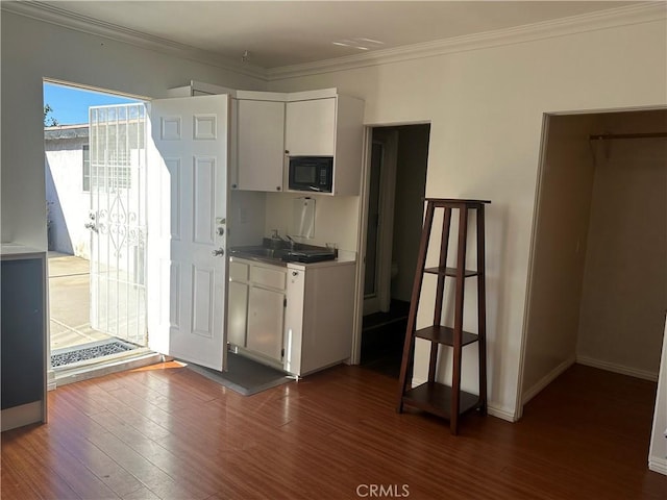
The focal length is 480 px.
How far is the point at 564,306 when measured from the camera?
4125mm

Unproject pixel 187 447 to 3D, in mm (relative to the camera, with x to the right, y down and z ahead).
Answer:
(-822, 1109, 2699)

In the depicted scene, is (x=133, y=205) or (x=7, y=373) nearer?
(x=7, y=373)

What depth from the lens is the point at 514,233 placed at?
10.3ft

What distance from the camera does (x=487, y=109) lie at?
3227 mm

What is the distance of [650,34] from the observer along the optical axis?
2.61m

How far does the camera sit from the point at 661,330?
408 centimetres

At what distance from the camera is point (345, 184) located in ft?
12.6

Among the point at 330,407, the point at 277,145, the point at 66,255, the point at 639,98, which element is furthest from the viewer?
the point at 66,255

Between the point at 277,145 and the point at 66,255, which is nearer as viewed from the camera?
the point at 277,145

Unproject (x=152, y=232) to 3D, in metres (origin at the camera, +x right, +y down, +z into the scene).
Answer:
(-1.47, -0.14, 3.90)

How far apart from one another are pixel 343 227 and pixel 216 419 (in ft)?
6.09

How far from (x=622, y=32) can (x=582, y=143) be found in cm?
137

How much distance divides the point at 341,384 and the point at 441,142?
1.97 metres

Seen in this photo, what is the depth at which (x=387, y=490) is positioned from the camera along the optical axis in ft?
7.89

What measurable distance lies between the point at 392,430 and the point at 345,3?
8.37 feet

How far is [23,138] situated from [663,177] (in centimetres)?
485

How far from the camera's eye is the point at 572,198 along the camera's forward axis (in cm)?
393

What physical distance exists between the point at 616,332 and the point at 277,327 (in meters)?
3.04

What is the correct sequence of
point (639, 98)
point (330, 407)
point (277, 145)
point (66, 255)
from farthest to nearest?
point (66, 255)
point (277, 145)
point (330, 407)
point (639, 98)

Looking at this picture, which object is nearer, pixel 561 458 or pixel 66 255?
pixel 561 458

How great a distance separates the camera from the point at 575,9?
2.68 m

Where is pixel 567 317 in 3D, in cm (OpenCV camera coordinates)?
(206, 59, 423)
